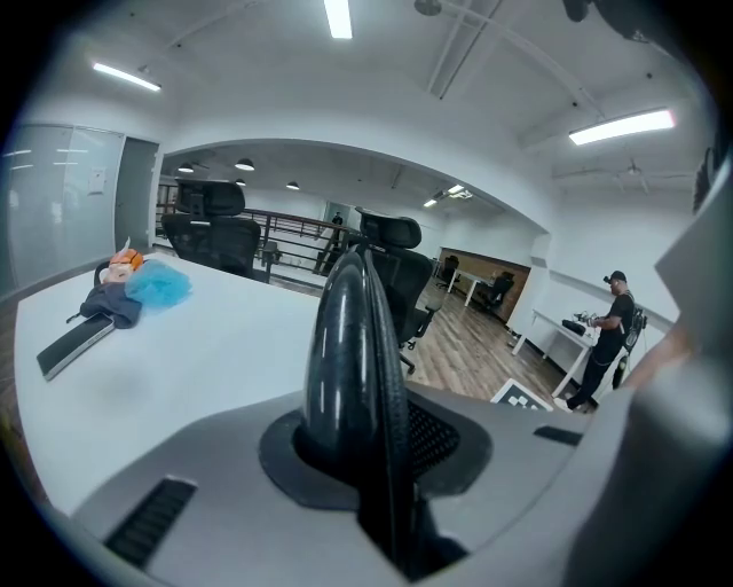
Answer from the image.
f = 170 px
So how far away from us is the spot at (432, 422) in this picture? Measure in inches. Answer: Its depth is about 2.7 in.
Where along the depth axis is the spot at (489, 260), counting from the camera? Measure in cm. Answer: Looks like 422.7 cm.
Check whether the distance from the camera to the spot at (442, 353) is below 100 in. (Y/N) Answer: Y.
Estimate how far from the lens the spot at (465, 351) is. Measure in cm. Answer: Estimated at 195.9 cm.
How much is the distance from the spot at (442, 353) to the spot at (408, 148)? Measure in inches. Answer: Around 108.9 in.
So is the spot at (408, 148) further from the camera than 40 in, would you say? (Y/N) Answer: Y.
